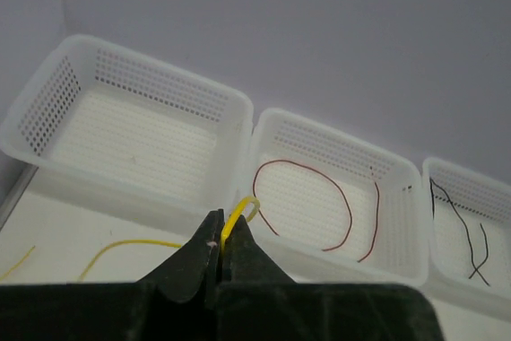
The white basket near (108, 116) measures thirty-five centimetres across.
